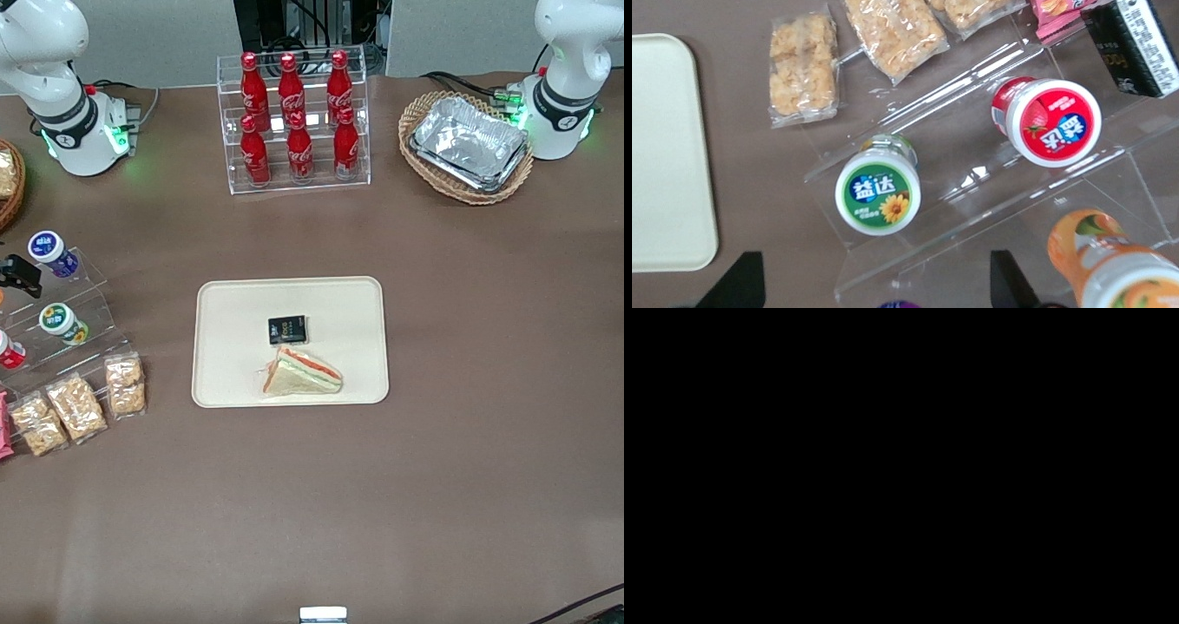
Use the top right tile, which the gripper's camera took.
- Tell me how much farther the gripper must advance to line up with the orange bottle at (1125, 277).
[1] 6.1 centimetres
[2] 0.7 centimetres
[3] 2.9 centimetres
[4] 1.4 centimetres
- 3
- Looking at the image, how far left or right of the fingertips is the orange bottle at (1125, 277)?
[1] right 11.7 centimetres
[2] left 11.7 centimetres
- 1
